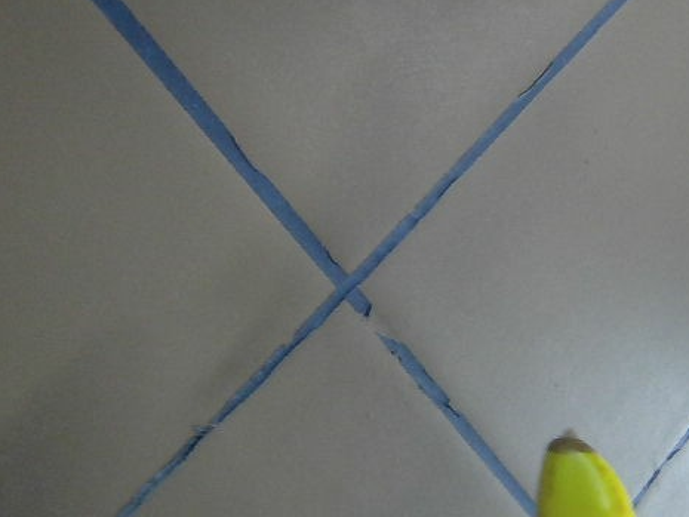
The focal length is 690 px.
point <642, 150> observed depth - 49.5cm
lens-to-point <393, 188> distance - 39.5cm
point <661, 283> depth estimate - 54.7cm
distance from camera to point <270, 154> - 35.3cm
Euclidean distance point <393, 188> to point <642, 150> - 21.8cm
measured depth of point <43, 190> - 30.5cm
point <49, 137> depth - 30.1cm
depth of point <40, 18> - 28.9cm
